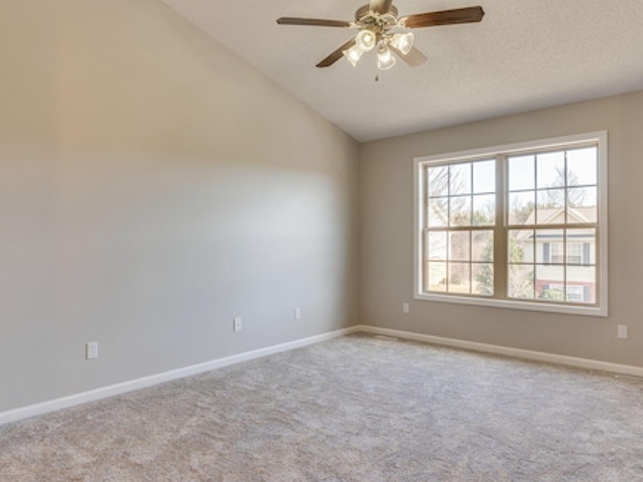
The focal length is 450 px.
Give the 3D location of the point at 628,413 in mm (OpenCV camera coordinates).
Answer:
(2046, 1150, 2994)

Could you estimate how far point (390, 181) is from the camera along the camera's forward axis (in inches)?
216

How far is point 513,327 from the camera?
179 inches

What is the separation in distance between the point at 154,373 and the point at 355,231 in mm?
3033

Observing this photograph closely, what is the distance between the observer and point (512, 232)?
465 centimetres

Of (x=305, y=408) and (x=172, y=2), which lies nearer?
(x=305, y=408)

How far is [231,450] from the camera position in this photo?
2.45 metres

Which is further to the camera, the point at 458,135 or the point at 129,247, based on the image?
the point at 458,135

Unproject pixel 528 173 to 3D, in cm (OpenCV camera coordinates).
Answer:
(209, -68, 456)

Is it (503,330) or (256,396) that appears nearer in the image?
(256,396)

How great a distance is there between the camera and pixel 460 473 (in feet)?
7.23

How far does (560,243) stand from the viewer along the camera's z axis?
4.35 meters

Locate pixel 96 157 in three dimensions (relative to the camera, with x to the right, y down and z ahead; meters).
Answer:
(-1.65, -0.61, 3.26)

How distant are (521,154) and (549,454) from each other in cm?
308

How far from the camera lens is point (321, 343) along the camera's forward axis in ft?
16.4

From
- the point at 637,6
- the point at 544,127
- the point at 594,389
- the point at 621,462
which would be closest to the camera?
the point at 621,462

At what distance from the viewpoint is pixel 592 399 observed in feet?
10.7

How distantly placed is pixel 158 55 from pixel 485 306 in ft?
12.9

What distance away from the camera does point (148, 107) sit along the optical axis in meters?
3.57

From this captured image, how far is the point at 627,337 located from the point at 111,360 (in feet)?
14.1

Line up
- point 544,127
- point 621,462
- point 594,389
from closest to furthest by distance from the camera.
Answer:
point 621,462
point 594,389
point 544,127

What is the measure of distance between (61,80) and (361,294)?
13.1 feet

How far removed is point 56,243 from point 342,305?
3.32 meters
